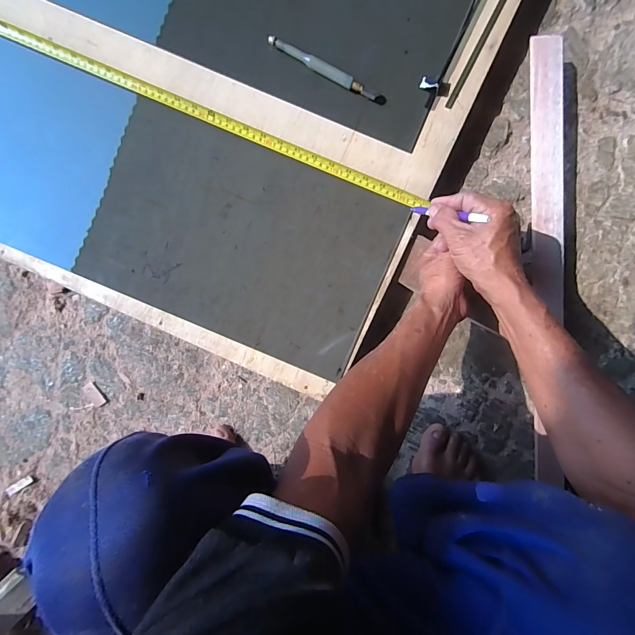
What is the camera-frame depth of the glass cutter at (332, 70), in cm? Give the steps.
Edges: (267, 39), (386, 102)
True size across the view ~ 18.1 cm
Size in pixels = sqrt((386 - 267)**2 + (102 - 39)**2) = 135 px
Focal length ~ 350 px
Depth = focal length * true size / size in pixels = 350 * 18.1 / 135 = 46.9 cm
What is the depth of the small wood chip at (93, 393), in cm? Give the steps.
Edges: (86, 384), (102, 406)
True size across the view ~ 4.5 cm
Size in pixels = sqrt((102 - 86)**2 + (406 - 384)**2) = 27 px
Depth = focal length * true size / size in pixels = 350 * 4.5 / 27 = 58.3 cm
